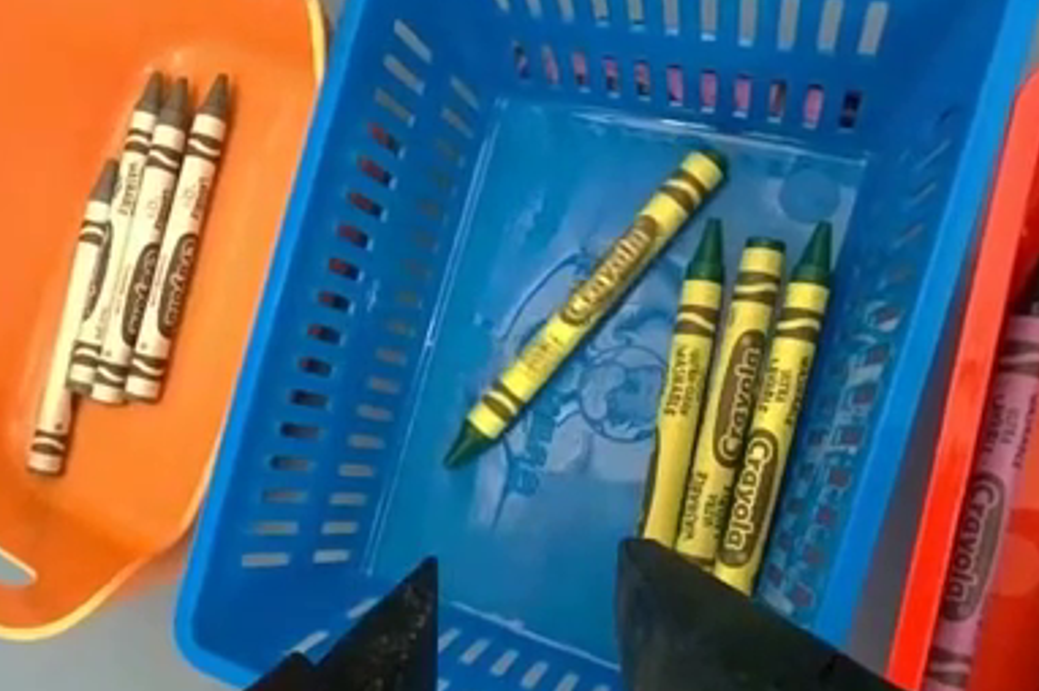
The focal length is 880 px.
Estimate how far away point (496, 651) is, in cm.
19.6
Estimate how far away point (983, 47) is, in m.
0.131
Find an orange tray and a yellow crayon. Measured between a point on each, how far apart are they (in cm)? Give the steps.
Orange tray: at (69, 9), depth: about 22.0 cm
Yellow crayon: at (697, 178), depth: about 18.8 cm
Gap in the image plane: about 15.7 cm
Depth gap = 22.0 - 18.8 = 3.2 cm
Total distance = sqrt(gap in the image plane^2 + depth gap^2) = sqrt(15.7^2 + 3.2^2) = 16.0 cm
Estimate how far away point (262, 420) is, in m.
0.173
